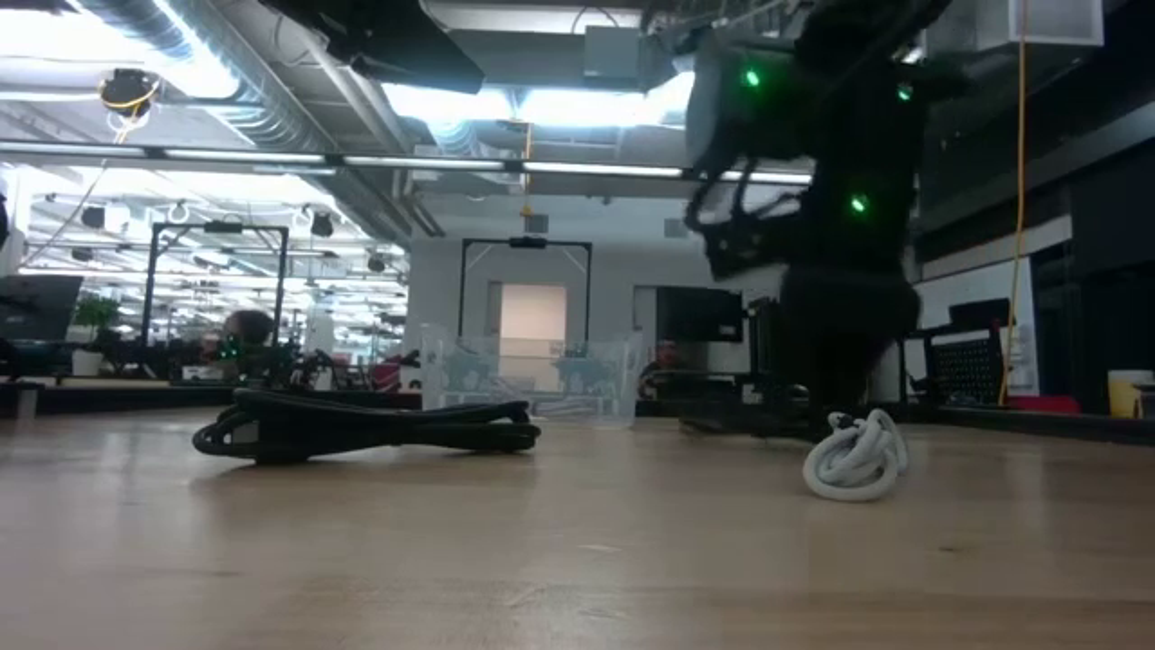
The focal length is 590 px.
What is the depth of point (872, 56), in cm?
34.6
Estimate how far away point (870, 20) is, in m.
0.302
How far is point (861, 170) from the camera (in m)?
0.317
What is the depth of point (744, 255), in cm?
33.2
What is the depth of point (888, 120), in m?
0.311
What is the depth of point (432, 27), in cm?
37.4
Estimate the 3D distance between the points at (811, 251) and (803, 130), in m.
0.066
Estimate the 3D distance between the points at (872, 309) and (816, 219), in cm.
8.9
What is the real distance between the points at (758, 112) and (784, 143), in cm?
2.4
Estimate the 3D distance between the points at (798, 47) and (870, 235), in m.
0.112
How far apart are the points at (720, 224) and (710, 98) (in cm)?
6.8
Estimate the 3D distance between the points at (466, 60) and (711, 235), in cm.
20.3
